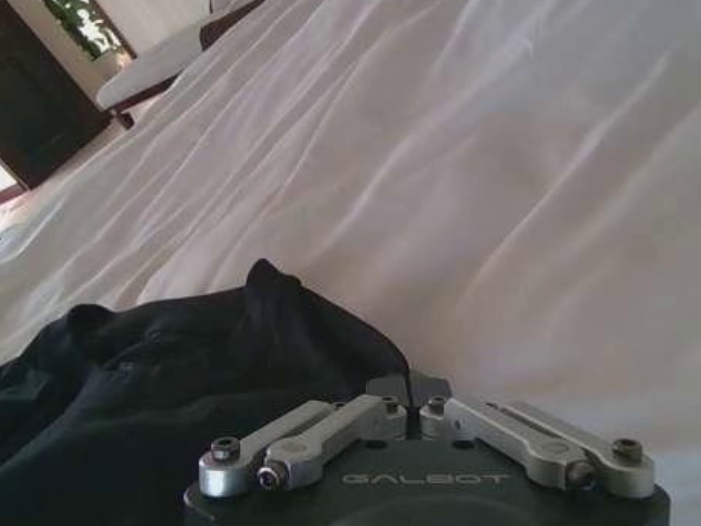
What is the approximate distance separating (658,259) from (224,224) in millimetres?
295

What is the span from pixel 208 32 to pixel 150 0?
2.537 meters

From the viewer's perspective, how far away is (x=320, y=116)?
491 mm

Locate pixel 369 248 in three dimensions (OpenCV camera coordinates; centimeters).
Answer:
(1.0, -0.8, 30.9)

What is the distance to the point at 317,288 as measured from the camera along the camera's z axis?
12.08 inches

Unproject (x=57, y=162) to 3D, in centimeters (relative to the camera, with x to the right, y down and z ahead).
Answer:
(-212.0, -72.8, 438.1)

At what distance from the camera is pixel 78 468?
0.800 ft

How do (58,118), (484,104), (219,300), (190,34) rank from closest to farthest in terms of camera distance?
(219,300), (484,104), (190,34), (58,118)

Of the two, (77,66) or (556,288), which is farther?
(77,66)

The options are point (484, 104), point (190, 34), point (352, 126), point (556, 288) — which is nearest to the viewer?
point (556, 288)

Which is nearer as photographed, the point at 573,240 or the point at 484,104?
the point at 573,240

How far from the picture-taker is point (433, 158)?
0.348 m

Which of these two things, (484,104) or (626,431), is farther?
(484,104)

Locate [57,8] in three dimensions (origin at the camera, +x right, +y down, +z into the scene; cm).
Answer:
(-235.1, -205.0, 481.8)

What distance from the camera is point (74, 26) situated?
496.1 centimetres

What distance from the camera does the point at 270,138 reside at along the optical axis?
53.0 cm

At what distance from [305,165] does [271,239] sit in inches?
3.23

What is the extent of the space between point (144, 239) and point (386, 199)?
10.68 inches

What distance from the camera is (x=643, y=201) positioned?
0.239m

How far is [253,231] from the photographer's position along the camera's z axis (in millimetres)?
388

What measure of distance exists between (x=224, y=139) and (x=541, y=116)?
361 mm

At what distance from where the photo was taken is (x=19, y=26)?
13.994ft

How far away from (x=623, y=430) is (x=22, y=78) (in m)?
4.925
